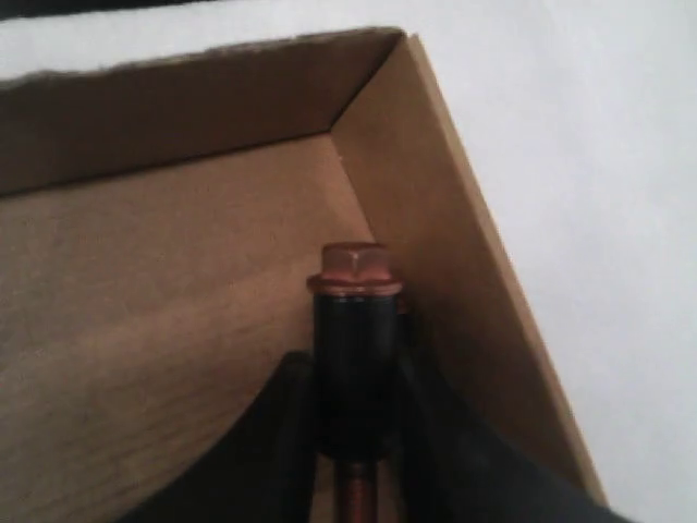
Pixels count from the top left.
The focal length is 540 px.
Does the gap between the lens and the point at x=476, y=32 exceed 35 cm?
no
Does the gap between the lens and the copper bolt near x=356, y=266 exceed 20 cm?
no
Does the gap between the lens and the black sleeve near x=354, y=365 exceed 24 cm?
no
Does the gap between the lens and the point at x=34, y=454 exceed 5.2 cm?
yes
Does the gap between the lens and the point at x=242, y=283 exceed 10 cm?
yes
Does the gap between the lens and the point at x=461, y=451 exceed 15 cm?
no
